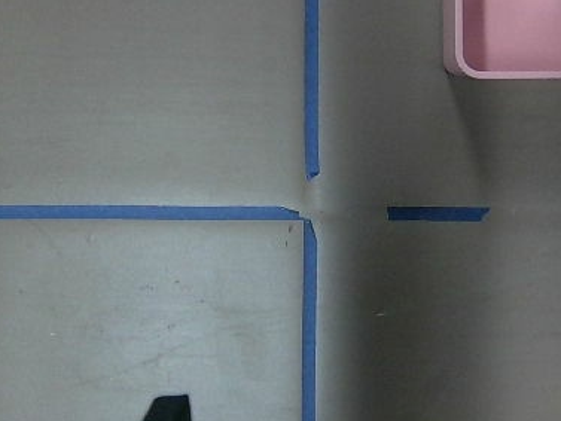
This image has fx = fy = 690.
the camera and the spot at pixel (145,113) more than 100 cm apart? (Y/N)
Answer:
N.
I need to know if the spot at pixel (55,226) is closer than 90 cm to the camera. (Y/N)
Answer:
Y.
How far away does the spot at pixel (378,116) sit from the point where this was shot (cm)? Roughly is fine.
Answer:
About 49 cm.
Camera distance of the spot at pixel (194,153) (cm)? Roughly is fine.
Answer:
About 50 cm.
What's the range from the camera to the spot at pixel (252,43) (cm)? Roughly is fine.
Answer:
About 49 cm.
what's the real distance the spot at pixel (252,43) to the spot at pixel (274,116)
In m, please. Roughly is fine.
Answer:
About 0.05 m.
